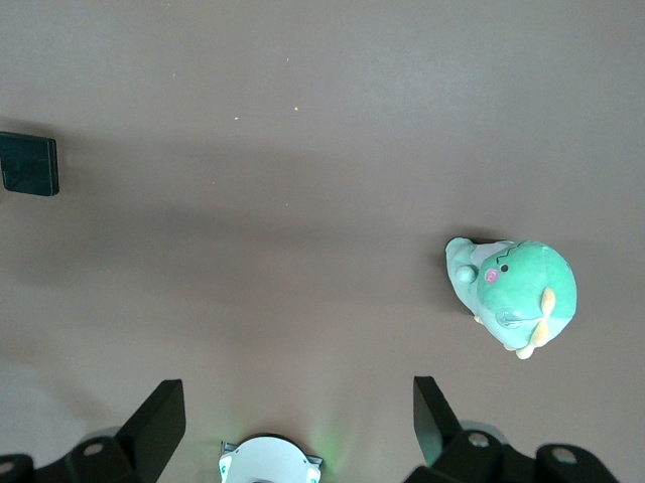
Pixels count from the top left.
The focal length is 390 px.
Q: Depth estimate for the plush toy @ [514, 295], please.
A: About 16.2 in
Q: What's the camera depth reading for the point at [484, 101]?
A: About 19.9 in
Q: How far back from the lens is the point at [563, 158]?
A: About 20.5 in
